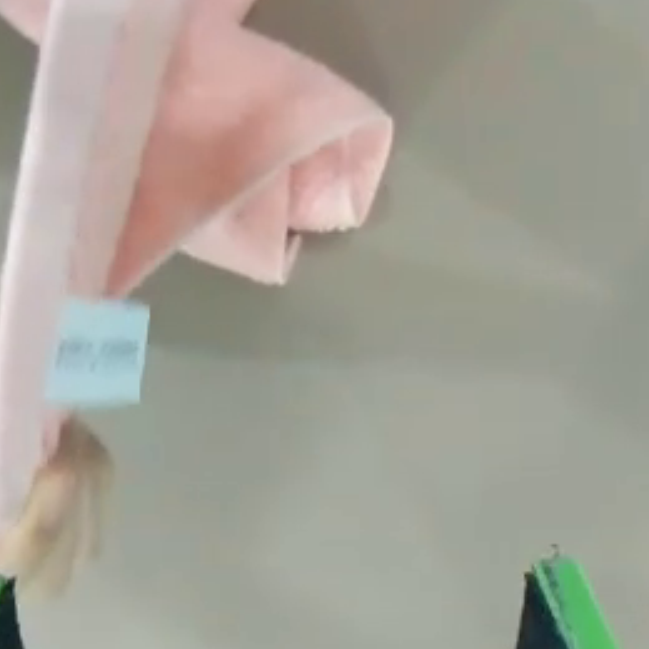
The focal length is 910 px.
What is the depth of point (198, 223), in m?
0.420
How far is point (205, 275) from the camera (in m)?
0.609
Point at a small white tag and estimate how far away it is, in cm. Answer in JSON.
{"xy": [98, 348], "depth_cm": 21.7}
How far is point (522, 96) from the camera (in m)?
0.542
